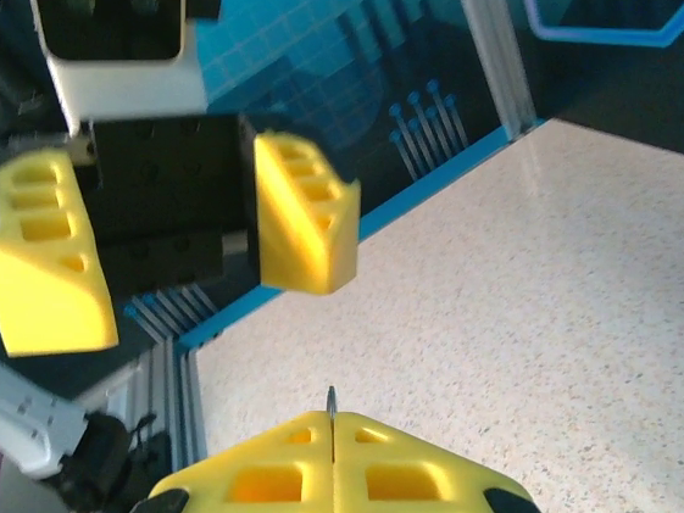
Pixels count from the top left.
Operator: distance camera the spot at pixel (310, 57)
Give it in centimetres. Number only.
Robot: 71
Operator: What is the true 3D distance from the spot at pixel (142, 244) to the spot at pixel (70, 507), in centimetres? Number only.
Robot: 45
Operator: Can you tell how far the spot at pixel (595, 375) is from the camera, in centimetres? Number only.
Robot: 44
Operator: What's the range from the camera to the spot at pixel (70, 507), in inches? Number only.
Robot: 19
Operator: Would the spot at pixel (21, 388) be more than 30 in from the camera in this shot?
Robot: no
